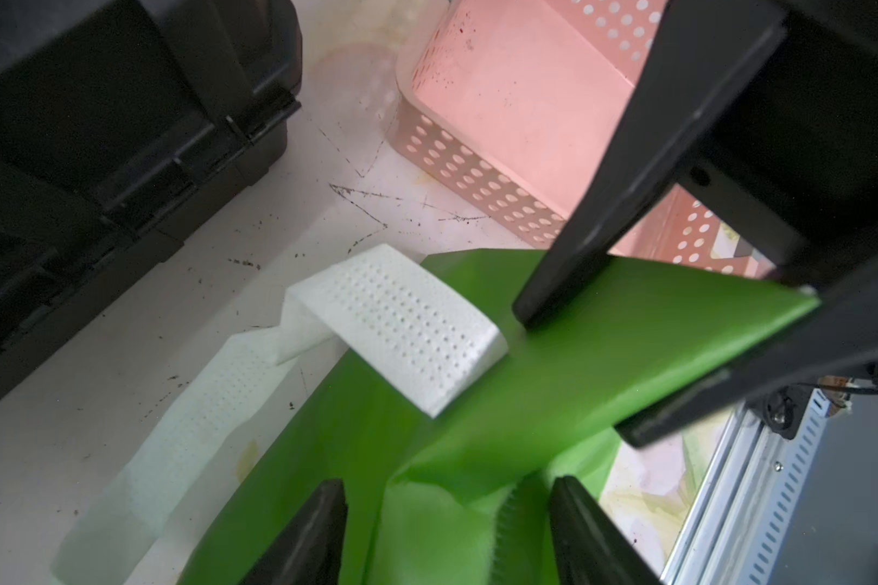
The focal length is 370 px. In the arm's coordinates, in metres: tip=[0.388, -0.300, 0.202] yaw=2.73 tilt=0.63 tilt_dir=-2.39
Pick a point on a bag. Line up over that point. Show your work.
Bag: at (449, 481)
Going straight down, the gripper lands at: (447, 499)
Gap right in the picture ≈ -0.004 m
Gap up in the picture ≈ 0.009 m
Picture right, in the arm's axes = (cos(yaw), sin(yaw)) = (cos(2.73), sin(2.73)) = (-0.916, 0.400)
Picture up, in the arm's axes = (-sin(yaw), cos(yaw)) = (-0.400, -0.916)
Move = gap right × picture right + gap up × picture up = -0.004 × (-0.916, 0.400) + 0.009 × (-0.400, -0.916) = (0.000, -0.010) m
New position = tip + move = (0.388, -0.300) + (0.000, -0.010) = (0.388, -0.310) m
Distance to move = √(0.000² + (-0.010)²) = 0.010 m
Already lined up (within 0.02 m)? 0.010 < 0.02, so yes
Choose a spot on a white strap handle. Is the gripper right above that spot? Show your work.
White strap handle: at (412, 326)
Going straight down, the gripper lands at: (447, 499)
Gap right in the picture ≈ -0.012 m
Gap up in the picture ≈ 0.042 m
Picture right, in the arm's axes = (cos(yaw), sin(yaw)) = (cos(2.73), sin(2.73)) = (-0.916, 0.400)
Picture up, in the arm's axes = (-sin(yaw), cos(yaw)) = (-0.400, -0.916)
Move = gap right × picture right + gap up × picture up = -0.012 × (-0.916, 0.400) + 0.042 × (-0.400, -0.916) = (-0.006, -0.043) m
New position = tip + move = (0.388, -0.300) + (-0.006, -0.043) = (0.382, -0.343) m
Distance to move = √((-0.006)² + (-0.043)²) = 0.043 m
Lined up (within 0.02 m)? 0.043 ≥ 0.02, so no
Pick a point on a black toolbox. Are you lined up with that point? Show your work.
Black toolbox: at (115, 89)
Going straight down, the gripper lands at: (447, 499)
Gap right in the picture ≈ -0.097 m
Gap up in the picture ≈ 0.110 m
Picture right, in the arm's axes = (cos(yaw), sin(yaw)) = (cos(2.73), sin(2.73)) = (-0.916, 0.400)
Picture up, in the arm's axes = (-sin(yaw), cos(yaw)) = (-0.400, -0.916)
Move = gap right × picture right + gap up × picture up = -0.097 × (-0.916, 0.400) + 0.110 × (-0.400, -0.916) = (0.045, -0.140) m
New position = tip + move = (0.388, -0.300) + (0.045, -0.140) = (0.433, -0.440) m
Distance to move = √(0.045² + (-0.140)²) = 0.147 m
Lined up (within 0.02 m)? 0.147 ≥ 0.02, so no
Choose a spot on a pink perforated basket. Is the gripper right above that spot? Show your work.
Pink perforated basket: at (521, 60)
Going straight down, the gripper lands at: (447, 499)
Gap right in the picture ≈ 0.119 m
Gap up in the picture ≈ 0.263 m
Picture right, in the arm's axes = (cos(yaw), sin(yaw)) = (cos(2.73), sin(2.73)) = (-0.916, 0.400)
Picture up, in the arm's axes = (-sin(yaw), cos(yaw)) = (-0.400, -0.916)
Move = gap right × picture right + gap up × picture up = 0.119 × (-0.916, 0.400) + 0.263 × (-0.400, -0.916) = (-0.214, -0.193) m
New position = tip + move = (0.388, -0.300) + (-0.214, -0.193) = (0.174, -0.493) m
Distance to move = √((-0.214)² + (-0.193)²) = 0.288 m
Lined up (within 0.02 m)? 0.288 ≥ 0.02, so no
